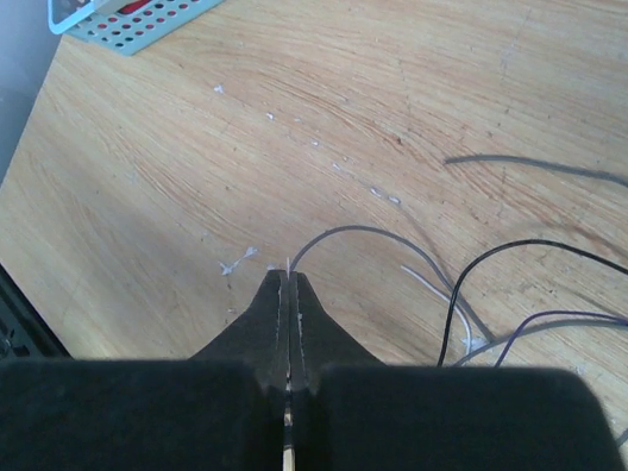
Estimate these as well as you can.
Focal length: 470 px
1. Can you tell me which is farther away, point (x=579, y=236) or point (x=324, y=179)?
point (x=324, y=179)
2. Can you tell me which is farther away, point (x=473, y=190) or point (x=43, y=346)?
point (x=43, y=346)
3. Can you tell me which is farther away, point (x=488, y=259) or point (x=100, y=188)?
point (x=100, y=188)
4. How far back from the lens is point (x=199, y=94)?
approx. 42.9 cm
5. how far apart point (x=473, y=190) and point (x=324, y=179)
approx. 11.0 cm
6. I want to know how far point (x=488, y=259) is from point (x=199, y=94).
approx. 29.5 cm
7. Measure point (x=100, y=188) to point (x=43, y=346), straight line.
approx. 18.5 cm
